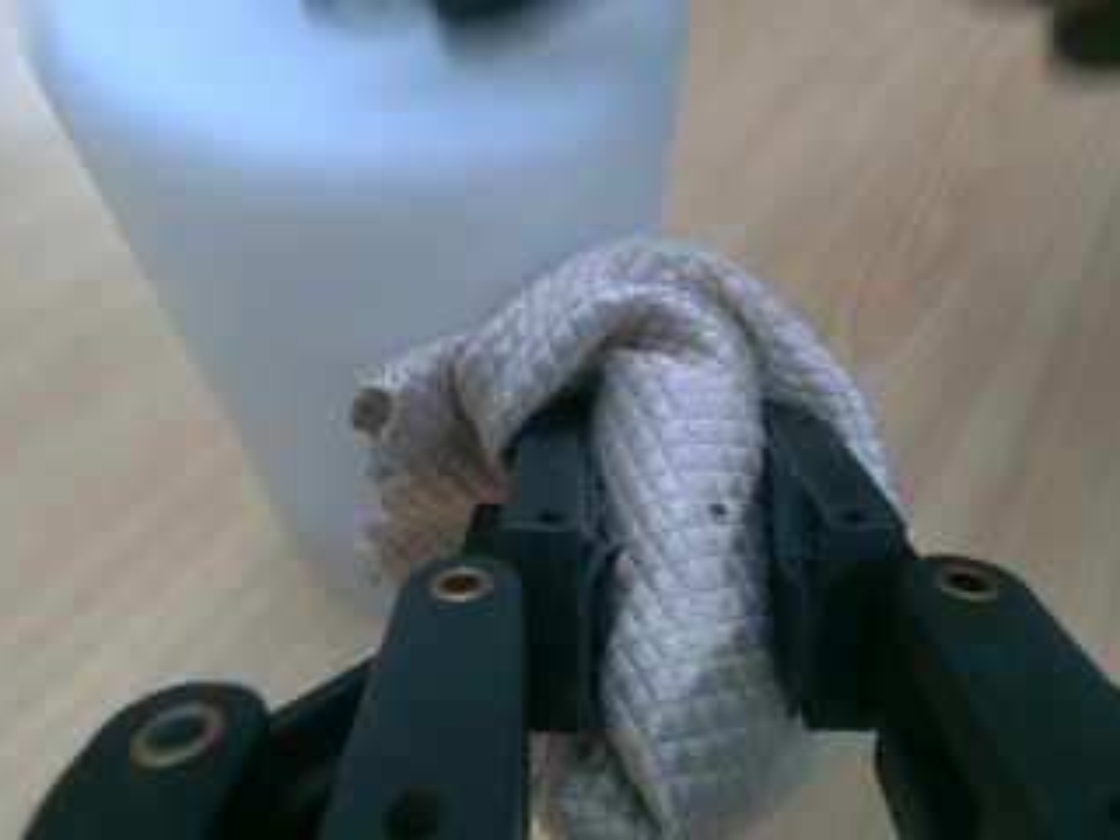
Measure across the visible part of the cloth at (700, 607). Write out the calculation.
Real size ≈ 6.4 cm
Endpoints: (507, 314), (809, 773)
Size in pixels = √((809 - 507)² + (773 - 314)²) = 549 px
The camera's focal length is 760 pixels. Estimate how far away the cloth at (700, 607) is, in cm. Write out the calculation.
Distance = focal length × real size / size in pixels = 760 × 6.4 / 549 = 8.9 cm
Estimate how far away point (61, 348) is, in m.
0.211
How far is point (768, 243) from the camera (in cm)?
25.4
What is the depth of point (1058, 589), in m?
0.185
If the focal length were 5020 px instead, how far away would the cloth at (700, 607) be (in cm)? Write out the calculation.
Distance = focal length × real size / size in pixels = 5020 × 6.4 / 549 = 58.5 cm
